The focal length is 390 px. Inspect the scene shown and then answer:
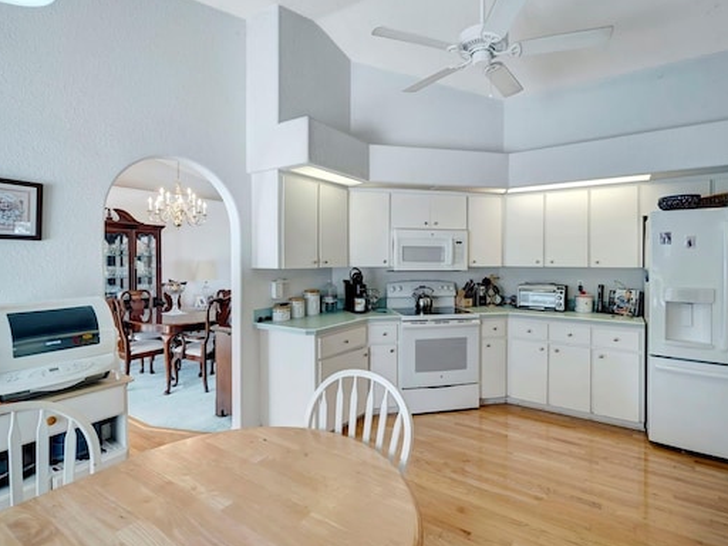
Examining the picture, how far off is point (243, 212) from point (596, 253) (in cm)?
310

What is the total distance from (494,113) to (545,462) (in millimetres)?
3294

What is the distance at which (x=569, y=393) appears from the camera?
11.0 ft

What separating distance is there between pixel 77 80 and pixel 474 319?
3318 millimetres

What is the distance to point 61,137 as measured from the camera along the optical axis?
2197mm

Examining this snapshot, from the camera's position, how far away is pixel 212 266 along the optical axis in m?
5.48

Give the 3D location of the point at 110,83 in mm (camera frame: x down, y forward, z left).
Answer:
(-1139, 2377, 1512)

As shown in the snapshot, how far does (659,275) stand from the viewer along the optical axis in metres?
2.77

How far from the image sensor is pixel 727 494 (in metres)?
2.26

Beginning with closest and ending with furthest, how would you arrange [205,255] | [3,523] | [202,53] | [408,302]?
[3,523], [202,53], [408,302], [205,255]

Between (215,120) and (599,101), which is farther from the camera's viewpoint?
(599,101)

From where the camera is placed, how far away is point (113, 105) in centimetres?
240

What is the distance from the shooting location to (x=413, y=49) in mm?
3292

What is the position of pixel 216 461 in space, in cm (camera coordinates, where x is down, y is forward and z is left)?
(62, 133, 48)

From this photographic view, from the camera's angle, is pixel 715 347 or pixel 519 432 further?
pixel 519 432

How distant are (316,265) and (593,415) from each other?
271 cm

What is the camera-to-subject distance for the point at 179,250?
21.5 feet

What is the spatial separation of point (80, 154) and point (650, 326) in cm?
394

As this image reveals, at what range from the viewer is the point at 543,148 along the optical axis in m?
3.48

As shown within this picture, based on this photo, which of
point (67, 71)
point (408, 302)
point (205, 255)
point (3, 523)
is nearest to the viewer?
point (3, 523)

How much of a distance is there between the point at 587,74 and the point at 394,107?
1792 millimetres

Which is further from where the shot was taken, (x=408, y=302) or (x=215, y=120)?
(x=408, y=302)

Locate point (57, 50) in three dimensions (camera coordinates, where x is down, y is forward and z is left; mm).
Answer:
(-1210, 2165, 1656)
